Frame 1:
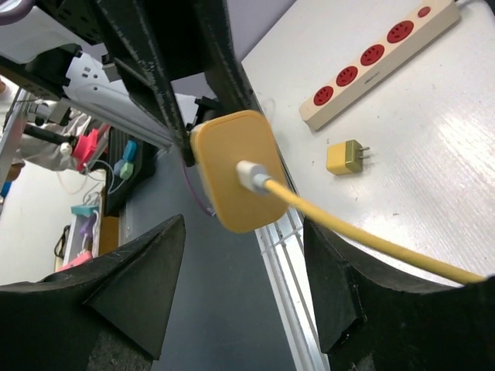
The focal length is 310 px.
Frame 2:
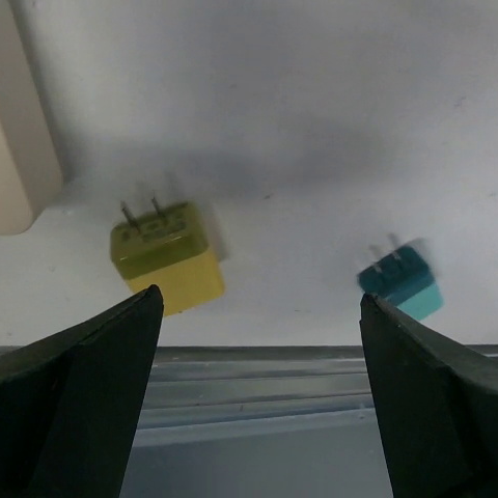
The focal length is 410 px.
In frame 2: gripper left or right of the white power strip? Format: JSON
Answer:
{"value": "right"}
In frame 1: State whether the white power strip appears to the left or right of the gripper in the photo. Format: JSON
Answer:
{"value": "right"}
